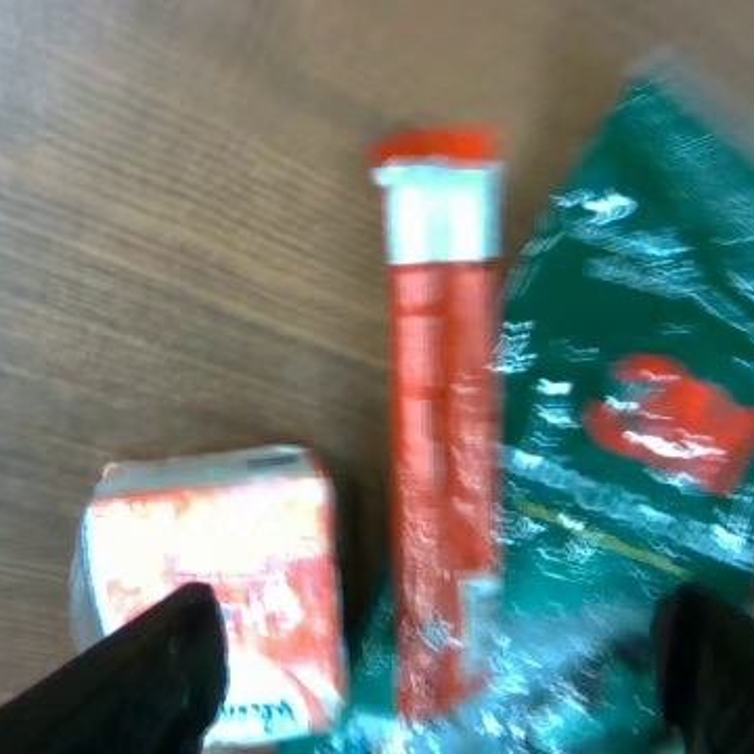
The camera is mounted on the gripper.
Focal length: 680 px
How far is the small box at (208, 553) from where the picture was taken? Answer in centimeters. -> Roughly 15.6 centimeters.
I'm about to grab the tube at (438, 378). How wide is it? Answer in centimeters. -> Probably around 2.6 centimeters.
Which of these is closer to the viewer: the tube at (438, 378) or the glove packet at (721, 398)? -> the tube
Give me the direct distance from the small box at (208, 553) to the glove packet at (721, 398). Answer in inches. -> Close to 5.6 inches.
